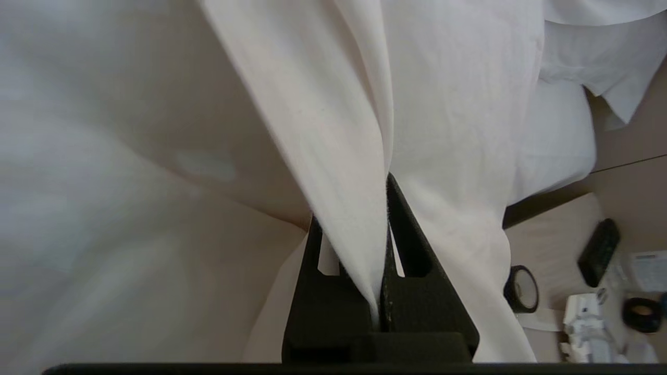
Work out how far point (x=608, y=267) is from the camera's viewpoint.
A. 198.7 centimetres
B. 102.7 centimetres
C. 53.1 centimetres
C
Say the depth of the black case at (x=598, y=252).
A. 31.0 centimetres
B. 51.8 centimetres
B
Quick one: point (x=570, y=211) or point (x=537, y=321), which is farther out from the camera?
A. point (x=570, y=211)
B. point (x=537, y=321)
A
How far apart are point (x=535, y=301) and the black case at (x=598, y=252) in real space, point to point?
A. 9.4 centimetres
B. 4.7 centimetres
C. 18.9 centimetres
C
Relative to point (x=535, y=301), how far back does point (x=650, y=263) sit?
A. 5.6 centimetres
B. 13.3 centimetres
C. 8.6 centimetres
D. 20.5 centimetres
B
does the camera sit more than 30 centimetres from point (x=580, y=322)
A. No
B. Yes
B
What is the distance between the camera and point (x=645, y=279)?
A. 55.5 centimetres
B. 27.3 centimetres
A
